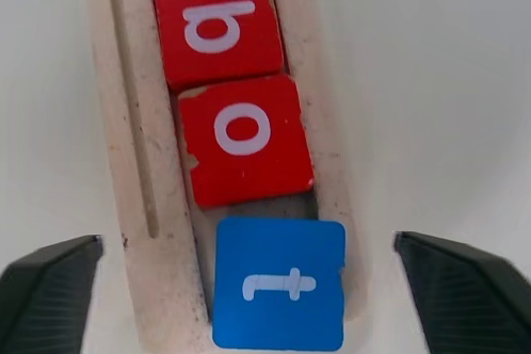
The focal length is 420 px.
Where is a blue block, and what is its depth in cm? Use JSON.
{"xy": [277, 301], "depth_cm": 9.7}
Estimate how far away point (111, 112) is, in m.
0.114
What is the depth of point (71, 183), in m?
0.121
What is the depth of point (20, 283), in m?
0.069
